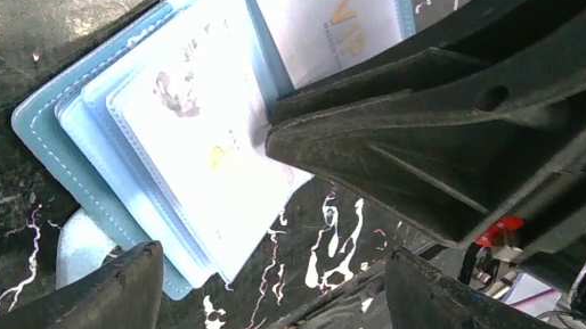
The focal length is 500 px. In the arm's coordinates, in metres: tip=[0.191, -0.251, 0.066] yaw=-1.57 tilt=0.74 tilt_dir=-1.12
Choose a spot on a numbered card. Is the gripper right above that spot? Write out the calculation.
Numbered card: at (181, 124)
Spot straight below the gripper: (205, 202)
Error right in the picture: about -0.004 m
Error up in the picture: about 0.030 m
Picture right, in the arm's axes = (cos(yaw), sin(yaw)) = (cos(-1.57), sin(-1.57)) = (0.001, -1.000)
Picture up, in the arm's axes = (-sin(yaw), cos(yaw)) = (1.000, 0.001)
Move = error right * picture right + error up * picture up = -0.004 * (0.001, -1.000) + 0.030 * (1.000, 0.001) = (0.030, 0.004) m
Target = tip + move = (0.191, -0.251) + (0.030, 0.004) = (0.221, -0.247) m
Distance to move = sqrt(0.030^2 + 0.004^2) = 0.030 m
Lined up (within 0.02 m)? 0.030 >= 0.02, so no
